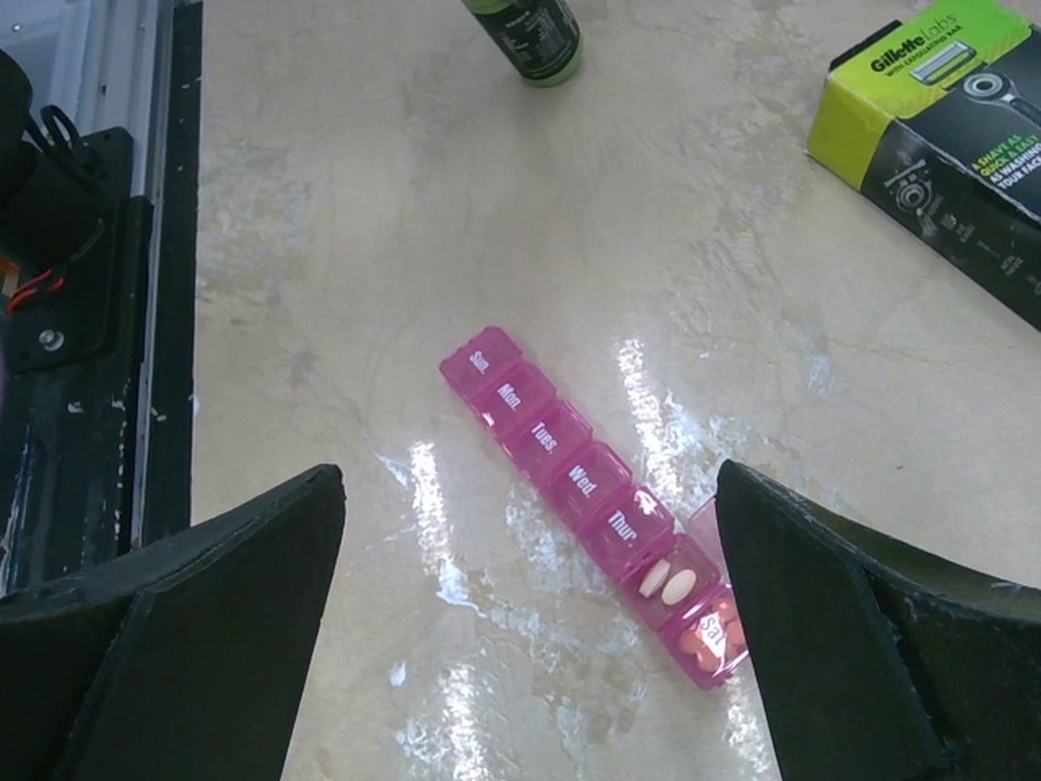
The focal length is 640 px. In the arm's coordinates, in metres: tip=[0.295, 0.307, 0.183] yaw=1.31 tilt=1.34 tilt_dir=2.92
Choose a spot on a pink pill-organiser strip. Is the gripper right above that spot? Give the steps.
Pink pill-organiser strip: pixel (662, 573)
Going straight down, the gripper lands at: (584, 596)
Error right in the picture ≈ 0.036 m
Error up in the picture ≈ 0.008 m
Picture right, in the arm's axes = (cos(yaw), sin(yaw)) = (cos(1.31), sin(1.31)) = (0.258, 0.966)
Picture up, in the arm's axes = (-sin(yaw), cos(yaw)) = (-0.966, 0.258)
Move = error right × picture right + error up × picture up = 0.036 × (0.258, 0.966) + 0.008 × (-0.966, 0.258) = (0.002, 0.037) m
Goal = tip + move = (0.295, 0.307) + (0.002, 0.037) = (0.297, 0.344) m
Length of the move = √(0.002² + 0.037²) = 0.037 m
Lined up (within 0.02 m)? 0.037 ≥ 0.02, so no
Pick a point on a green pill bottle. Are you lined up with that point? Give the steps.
Green pill bottle: pixel (537, 33)
Going straight down, the gripper lands at: (584, 596)
Error right in the picture ≈ -0.012 m
Error up in the picture ≈ 0.318 m
Picture right, in the arm's axes = (cos(yaw), sin(yaw)) = (cos(1.31), sin(1.31)) = (0.258, 0.966)
Picture up, in the arm's axes = (-sin(yaw), cos(yaw)) = (-0.966, 0.258)
Move = error right × picture right + error up × picture up = -0.012 × (0.258, 0.966) + 0.318 × (-0.966, 0.258) = (-0.310, 0.070) m
Goal = tip + move = (0.295, 0.307) + (-0.310, 0.070) = (-0.015, 0.377) m
Length of the move = √((-0.310)² + 0.070²) = 0.318 m
Lined up (within 0.02 m)? 0.318 ≥ 0.02, so no
